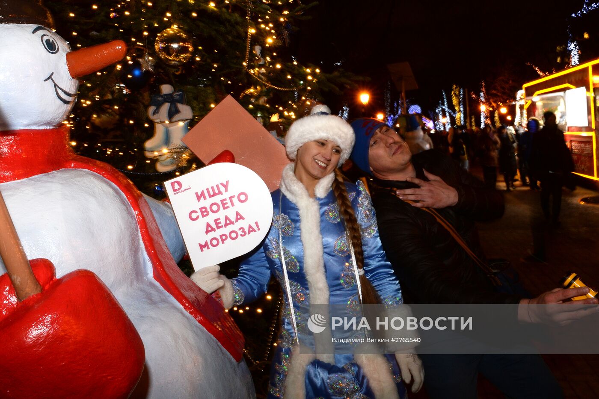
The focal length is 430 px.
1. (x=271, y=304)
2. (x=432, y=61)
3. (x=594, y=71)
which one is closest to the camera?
(x=271, y=304)

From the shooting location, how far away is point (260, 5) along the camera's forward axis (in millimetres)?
3207

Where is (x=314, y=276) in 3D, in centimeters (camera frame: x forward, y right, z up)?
(206, 7, -37)

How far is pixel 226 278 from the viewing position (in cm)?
193

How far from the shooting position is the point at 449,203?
7.48 ft

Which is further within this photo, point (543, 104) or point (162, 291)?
point (543, 104)

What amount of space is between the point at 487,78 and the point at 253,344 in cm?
3213

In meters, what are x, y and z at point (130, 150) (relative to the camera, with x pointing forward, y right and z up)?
(2.97, -1.18, 0.34)

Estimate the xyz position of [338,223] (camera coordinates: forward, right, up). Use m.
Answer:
(2.17, 0.20, -0.12)

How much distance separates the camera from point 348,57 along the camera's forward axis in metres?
12.4

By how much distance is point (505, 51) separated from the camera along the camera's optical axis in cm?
2520

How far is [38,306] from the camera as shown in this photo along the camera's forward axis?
34.4 inches

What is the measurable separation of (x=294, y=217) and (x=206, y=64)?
5.25 ft

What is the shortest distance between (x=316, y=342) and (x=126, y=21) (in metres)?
2.23

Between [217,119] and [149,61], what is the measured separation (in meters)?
1.00

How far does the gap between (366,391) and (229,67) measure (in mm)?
2421

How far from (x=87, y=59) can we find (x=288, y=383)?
161 cm

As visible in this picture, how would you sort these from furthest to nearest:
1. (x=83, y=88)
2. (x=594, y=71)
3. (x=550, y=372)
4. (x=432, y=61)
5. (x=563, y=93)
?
(x=432, y=61)
(x=563, y=93)
(x=594, y=71)
(x=83, y=88)
(x=550, y=372)

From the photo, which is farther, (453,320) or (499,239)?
(499,239)

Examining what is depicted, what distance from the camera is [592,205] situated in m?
8.94

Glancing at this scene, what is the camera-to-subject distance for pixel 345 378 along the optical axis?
2.01 metres

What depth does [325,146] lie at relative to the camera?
89.0 inches

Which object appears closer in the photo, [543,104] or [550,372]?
[550,372]
